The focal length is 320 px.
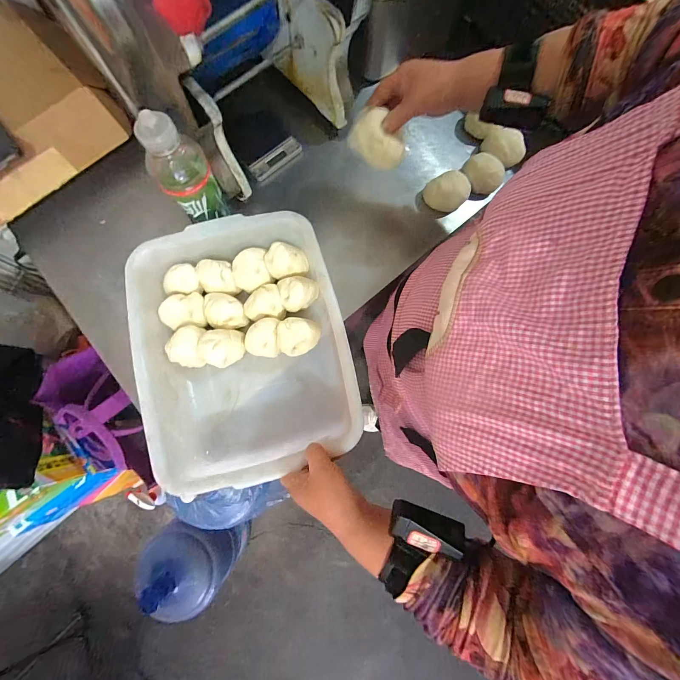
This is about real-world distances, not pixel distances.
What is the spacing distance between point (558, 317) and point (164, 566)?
1065 mm

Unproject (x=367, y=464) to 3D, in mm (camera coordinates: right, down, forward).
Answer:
(109, 487, 1241)

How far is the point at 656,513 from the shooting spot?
0.142 metres

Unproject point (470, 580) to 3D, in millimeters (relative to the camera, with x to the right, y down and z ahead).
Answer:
(119, 219, 289)

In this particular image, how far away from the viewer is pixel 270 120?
23.41 inches

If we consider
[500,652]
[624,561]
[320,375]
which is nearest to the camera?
[624,561]

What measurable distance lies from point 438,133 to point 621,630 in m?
0.709

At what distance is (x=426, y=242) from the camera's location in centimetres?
56.6

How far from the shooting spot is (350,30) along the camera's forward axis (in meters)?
0.445

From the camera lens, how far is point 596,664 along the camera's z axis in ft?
0.575

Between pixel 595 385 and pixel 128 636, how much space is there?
1.677 meters

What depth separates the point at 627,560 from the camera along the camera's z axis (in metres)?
0.149

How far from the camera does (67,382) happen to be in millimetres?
677

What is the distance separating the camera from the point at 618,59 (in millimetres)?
319

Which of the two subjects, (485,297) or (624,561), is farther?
(485,297)

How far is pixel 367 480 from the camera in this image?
1.233m

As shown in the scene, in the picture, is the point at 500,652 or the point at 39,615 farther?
the point at 39,615

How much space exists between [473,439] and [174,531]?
1.001 metres

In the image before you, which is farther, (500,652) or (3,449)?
(3,449)

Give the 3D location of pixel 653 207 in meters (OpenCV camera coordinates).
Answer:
(0.170, -0.072, 0.172)

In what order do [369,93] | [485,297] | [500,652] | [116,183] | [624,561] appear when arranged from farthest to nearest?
[369,93]
[116,183]
[500,652]
[485,297]
[624,561]

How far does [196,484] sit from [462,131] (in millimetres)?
727

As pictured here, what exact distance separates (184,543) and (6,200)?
0.893 m
